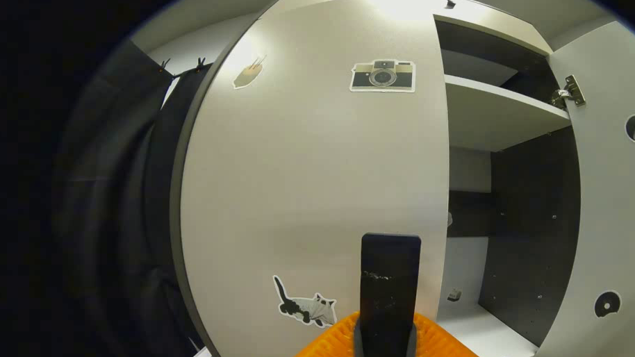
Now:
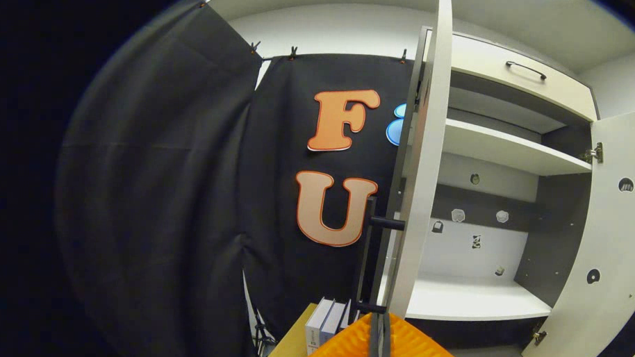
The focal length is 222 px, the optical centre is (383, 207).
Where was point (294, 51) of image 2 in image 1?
[201, 62]
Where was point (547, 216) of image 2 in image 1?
[511, 209]
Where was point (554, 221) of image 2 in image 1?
[523, 217]
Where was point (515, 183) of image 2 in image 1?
[458, 168]
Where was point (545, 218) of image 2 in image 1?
[508, 213]
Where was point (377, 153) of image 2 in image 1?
hidden
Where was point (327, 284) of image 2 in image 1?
hidden
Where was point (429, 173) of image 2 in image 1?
moved
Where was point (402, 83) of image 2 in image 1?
hidden
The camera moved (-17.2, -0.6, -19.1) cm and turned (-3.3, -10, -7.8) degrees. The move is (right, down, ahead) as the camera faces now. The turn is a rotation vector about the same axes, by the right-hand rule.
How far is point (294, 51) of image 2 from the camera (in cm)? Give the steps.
In image 1: (201, 62)
Lens distortion: too large to triangulate
Estimated depth ≈ 74.3 cm
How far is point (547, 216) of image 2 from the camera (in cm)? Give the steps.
In image 1: (511, 209)
Lens distortion: too large to triangulate
Estimated depth ≈ 53.9 cm
